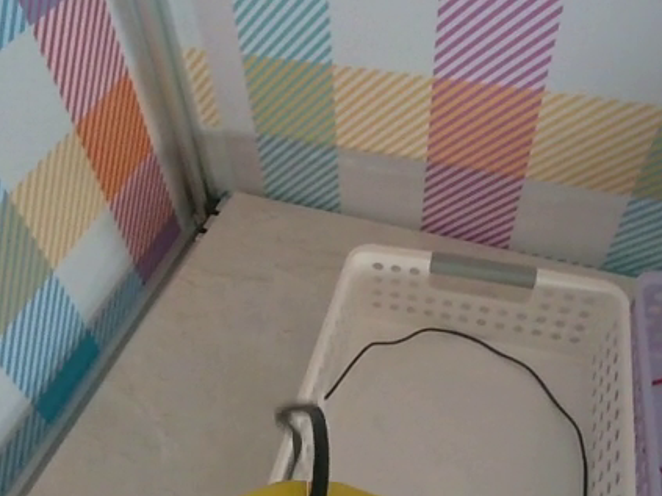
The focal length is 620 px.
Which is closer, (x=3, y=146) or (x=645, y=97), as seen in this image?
(x=3, y=146)

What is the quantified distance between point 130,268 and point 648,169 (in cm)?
48.5

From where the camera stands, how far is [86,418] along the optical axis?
1.631ft

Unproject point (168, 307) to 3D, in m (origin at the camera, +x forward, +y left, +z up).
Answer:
(0.574, 0.154, -0.057)

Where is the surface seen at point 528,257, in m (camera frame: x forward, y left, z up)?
(0.605, -0.191, -0.010)

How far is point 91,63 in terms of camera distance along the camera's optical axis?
1.683 ft

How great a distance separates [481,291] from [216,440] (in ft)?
0.80

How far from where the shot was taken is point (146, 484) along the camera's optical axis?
0.45 meters

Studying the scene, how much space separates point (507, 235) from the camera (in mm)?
604

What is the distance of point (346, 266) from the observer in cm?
48.4

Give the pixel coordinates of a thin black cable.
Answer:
(438, 332)

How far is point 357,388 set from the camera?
1.623 feet

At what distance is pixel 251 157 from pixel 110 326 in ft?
0.74

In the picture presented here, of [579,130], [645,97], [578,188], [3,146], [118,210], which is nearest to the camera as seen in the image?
[3,146]

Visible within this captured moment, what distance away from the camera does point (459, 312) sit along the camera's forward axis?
516mm

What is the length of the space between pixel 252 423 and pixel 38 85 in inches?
12.17

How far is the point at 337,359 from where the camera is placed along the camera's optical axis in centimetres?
47.3

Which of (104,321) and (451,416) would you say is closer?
(451,416)
